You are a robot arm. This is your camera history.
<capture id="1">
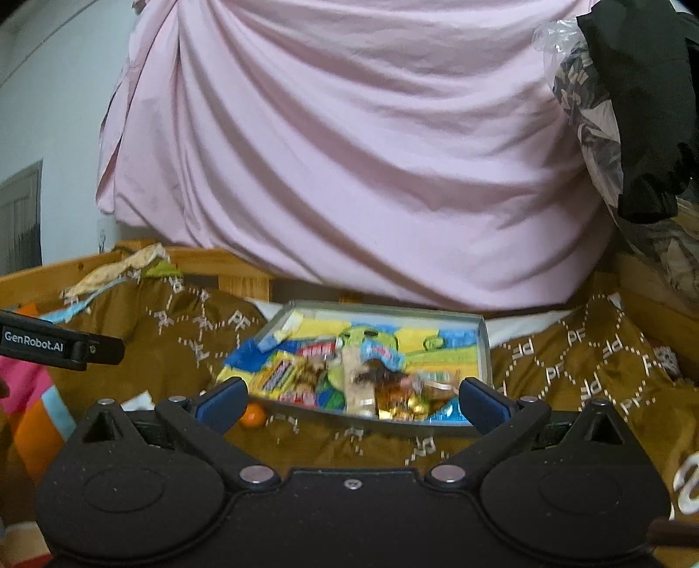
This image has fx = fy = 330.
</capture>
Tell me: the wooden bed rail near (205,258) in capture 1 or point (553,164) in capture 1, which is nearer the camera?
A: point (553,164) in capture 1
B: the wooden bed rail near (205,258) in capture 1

A

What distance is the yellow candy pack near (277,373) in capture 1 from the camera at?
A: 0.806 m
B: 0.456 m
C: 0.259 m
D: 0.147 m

B

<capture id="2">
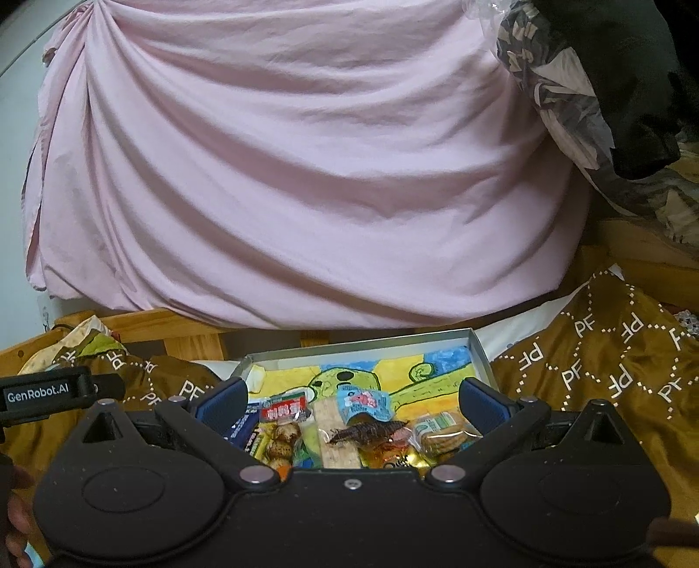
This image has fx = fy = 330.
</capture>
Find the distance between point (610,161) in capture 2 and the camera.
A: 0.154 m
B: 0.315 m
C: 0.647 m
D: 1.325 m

B

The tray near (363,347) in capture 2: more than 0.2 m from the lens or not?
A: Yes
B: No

A

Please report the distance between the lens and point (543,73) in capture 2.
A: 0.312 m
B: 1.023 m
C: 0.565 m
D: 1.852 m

A

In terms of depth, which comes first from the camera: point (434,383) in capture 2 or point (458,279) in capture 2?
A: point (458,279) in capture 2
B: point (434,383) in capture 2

B

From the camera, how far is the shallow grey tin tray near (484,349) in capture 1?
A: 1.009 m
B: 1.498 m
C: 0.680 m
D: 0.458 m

D

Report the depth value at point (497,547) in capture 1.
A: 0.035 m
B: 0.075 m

A

